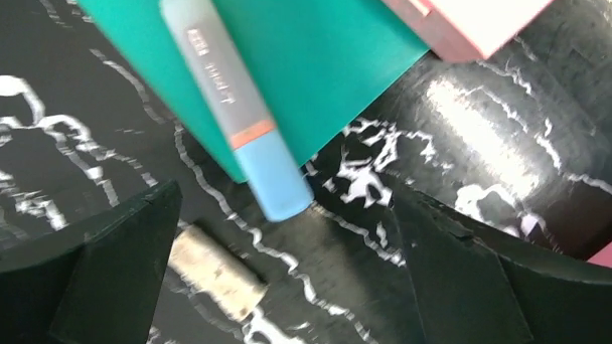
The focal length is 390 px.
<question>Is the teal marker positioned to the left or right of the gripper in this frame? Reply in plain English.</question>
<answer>To line up with the teal marker, the gripper must shift left.</answer>
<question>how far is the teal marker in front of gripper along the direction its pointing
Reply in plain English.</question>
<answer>For the fingertips to be even with the teal marker, the arm must advance 1.9 in.</answer>
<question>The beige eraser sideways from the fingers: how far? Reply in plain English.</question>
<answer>Measured left/right from the fingertips, the beige eraser sits 1.5 in left.</answer>
